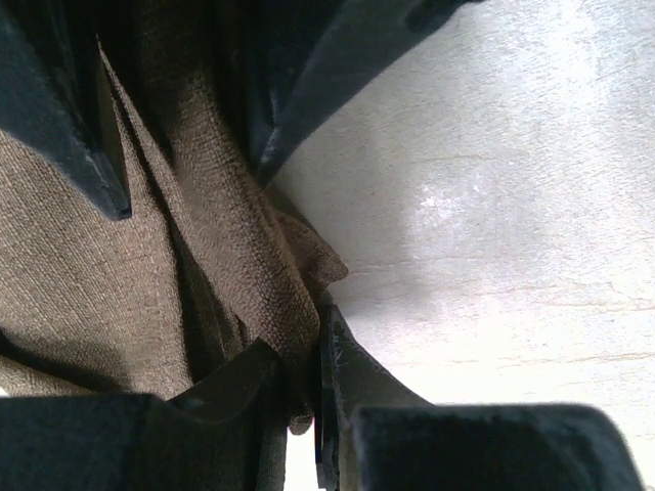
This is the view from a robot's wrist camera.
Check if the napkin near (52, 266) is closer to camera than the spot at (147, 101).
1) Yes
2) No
2) No
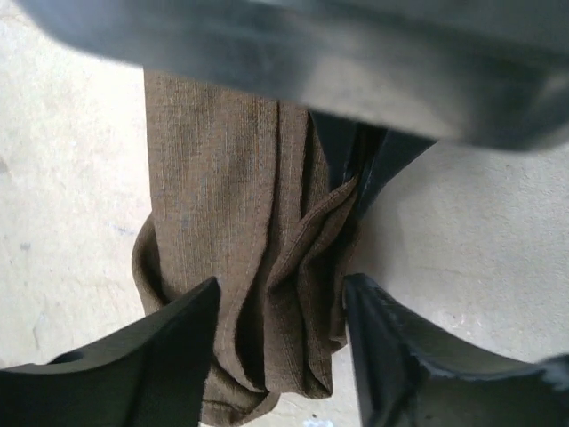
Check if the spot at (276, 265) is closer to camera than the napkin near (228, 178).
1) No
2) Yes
2) Yes
